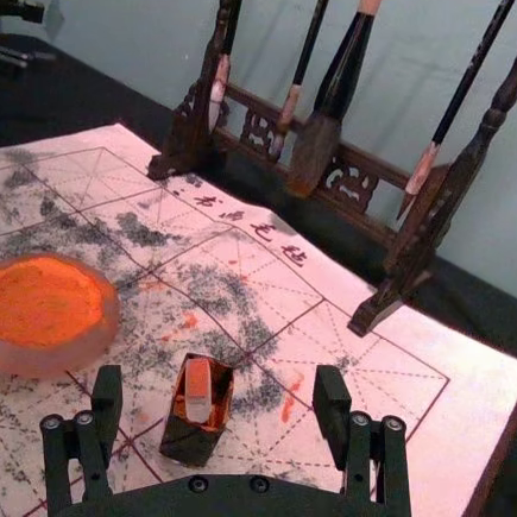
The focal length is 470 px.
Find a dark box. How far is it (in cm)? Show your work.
Location: (191, 446)
Opposite edges: (184, 464), (214, 359)
Size in the image = sqrt((214 - 184)^2 + (464 - 359)^2) = 109 px
True size: about 5.4 cm
Distance = focal length * true size / size in the image = 470 * 5.4 / 109 = 23.3 cm
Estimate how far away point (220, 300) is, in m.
0.34
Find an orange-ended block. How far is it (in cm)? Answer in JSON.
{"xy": [199, 380], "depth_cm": 19.4}
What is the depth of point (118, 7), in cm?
68.9
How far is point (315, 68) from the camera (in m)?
0.50
